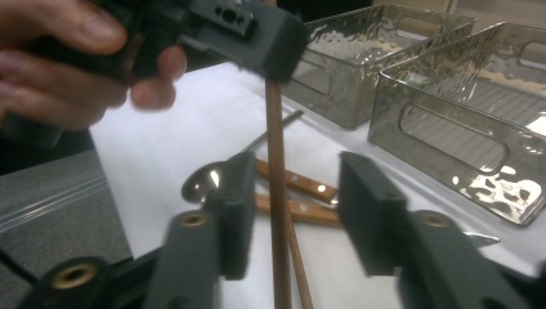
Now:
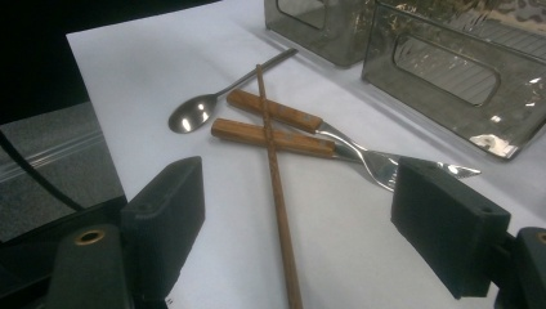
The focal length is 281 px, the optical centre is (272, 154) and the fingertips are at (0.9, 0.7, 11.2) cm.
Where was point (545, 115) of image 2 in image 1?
out of view
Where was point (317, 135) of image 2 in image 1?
[333, 206]
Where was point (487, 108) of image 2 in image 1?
[498, 176]
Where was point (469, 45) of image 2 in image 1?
[473, 118]
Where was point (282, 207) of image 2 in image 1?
[305, 287]
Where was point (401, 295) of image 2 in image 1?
out of view
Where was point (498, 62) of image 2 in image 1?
[504, 134]
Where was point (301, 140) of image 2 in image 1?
[318, 212]
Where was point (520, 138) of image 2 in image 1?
[535, 206]
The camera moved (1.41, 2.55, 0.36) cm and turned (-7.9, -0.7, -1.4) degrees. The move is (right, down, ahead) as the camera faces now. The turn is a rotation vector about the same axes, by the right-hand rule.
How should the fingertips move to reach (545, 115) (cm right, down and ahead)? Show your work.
In image 1: out of view, so can't triangulate
Depth by eye ≈ 17.7 cm
Right of the camera = (x - centre x) * depth / focal length = (545 - 272) * 17.7 / 281 = 17.2 cm
Down from the camera = (y - centre y) * depth / focal length = (115 - 154) * 17.7 / 281 = -2.5 cm
From the fingertips = (right, down, depth) - fingertips = (17.2, -2.5, 17.7) - (0.9, 0.7, 11.2) = (16.3, -3.2, 6.5) cm
Between the fingers? no
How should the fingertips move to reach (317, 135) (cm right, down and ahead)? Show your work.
In image 1: (333, 206)
Lens distortion: small
With the camera's turn undone = (333, 206) rotated by (7.9, 0.7, 1.4) degrees = (335, 168)
Parallax in y = 168 - 135 = 33 px
Pixels from centre = 168 - 154 = 14 px
Depth = (focal length * move down - pixels from centre * move ahead) / parallax = (281 * 2.55 - 14 * 0.36) / 33 = (716.55 - 5.04) / 33 = 711.51 / 33 = 21.6 cm
Right of the camera = (x - centre x) * depth / focal length = (317 - 272) * 21.6 / 281 = 3.5 cm
Down from the camera = (y - centre y) * depth / focal length = (135 - 154) * 21.6 / 281 = -1.5 cm
From the fingertips = (right, down, depth) - fingertips = (3.5, -1.5, 21.6) - (0.9, 0.7, 11.2) = (2.6, -2.2, 10.4) cm
Between the fingers? no
